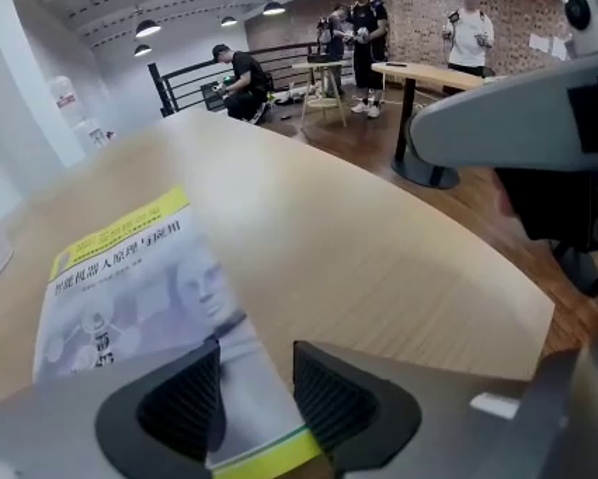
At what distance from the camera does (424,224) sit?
18.1cm

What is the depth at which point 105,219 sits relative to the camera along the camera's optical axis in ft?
0.684

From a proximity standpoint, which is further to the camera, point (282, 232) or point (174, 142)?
point (174, 142)

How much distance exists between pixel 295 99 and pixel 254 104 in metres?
1.346

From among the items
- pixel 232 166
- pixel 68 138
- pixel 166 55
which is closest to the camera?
pixel 232 166

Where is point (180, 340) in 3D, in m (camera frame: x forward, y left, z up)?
(0.107, 0.069, -0.062)

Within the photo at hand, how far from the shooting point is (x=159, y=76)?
8.653 feet

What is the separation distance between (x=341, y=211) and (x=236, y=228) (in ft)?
0.316

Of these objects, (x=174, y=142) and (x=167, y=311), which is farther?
(x=174, y=142)

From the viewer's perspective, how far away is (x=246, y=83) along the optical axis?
80.53 inches

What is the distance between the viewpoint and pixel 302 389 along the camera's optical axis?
0.286 feet

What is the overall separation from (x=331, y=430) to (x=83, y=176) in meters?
0.670

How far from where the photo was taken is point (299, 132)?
2.318 metres

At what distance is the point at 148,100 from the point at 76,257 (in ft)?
18.802

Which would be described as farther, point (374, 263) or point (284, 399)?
point (374, 263)

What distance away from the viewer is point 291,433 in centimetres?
8.2

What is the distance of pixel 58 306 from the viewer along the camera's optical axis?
0.108 metres

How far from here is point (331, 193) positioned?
21.4 cm

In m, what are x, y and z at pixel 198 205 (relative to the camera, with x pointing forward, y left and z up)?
(0.210, 0.107, 0.037)

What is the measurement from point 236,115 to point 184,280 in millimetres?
2827

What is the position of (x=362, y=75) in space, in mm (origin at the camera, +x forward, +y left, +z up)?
(2171, -838, 1916)

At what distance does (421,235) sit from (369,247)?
50 millimetres

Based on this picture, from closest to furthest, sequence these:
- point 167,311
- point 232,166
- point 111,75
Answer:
point 167,311
point 232,166
point 111,75
